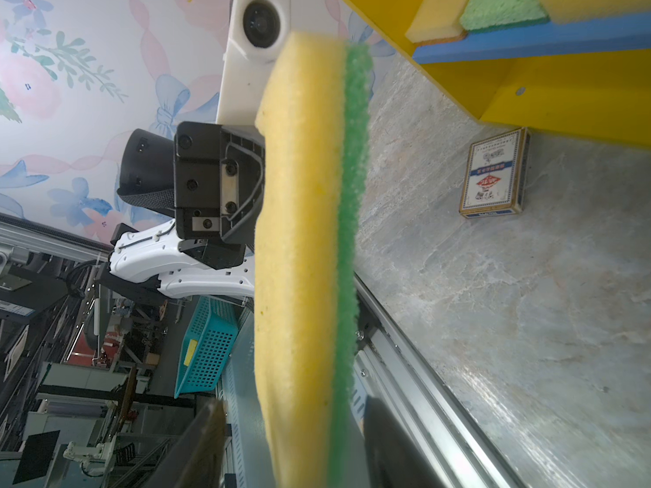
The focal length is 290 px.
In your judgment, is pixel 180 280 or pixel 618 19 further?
pixel 180 280

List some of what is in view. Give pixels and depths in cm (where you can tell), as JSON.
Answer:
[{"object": "small printed card box", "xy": [493, 174], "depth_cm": 35.5}, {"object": "sponge", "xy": [305, 257]}]

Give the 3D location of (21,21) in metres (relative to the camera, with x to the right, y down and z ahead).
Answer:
(-0.485, -0.335, 0.419)

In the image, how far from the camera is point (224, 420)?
0.089 metres

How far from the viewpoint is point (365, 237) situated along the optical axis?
523mm

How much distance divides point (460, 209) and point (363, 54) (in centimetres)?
34.2

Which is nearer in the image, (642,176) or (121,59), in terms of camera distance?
(642,176)

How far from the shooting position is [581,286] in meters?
0.280

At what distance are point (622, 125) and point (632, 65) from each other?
54 mm

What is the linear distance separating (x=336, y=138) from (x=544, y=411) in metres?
0.316

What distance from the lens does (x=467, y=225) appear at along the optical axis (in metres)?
0.380

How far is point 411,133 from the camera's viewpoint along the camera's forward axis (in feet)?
1.681

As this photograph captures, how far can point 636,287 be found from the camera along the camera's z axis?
0.836ft

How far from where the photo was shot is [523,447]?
0.274m

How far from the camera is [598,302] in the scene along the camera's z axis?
0.879 ft

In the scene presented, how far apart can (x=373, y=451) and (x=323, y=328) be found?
0.039 meters

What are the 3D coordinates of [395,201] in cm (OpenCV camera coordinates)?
(10.9, -6.5, 49.1)

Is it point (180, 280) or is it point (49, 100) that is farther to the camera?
point (49, 100)
